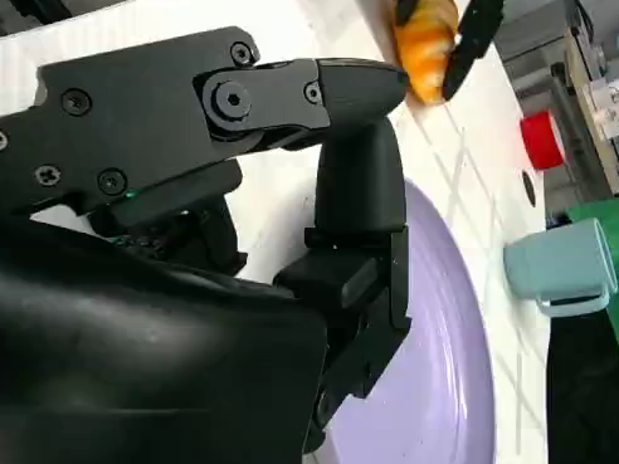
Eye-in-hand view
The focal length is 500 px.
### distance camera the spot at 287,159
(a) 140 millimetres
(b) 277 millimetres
(b) 277 millimetres

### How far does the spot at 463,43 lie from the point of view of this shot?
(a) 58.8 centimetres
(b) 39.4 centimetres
(b) 39.4 centimetres

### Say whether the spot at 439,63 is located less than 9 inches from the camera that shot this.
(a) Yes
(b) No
(b) No

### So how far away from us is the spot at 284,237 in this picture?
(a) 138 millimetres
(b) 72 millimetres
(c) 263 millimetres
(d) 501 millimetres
(c) 263 millimetres

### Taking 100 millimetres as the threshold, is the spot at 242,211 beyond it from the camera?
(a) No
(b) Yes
(b) Yes

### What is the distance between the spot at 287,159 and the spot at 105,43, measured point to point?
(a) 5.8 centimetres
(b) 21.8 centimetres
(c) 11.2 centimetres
(c) 11.2 centimetres

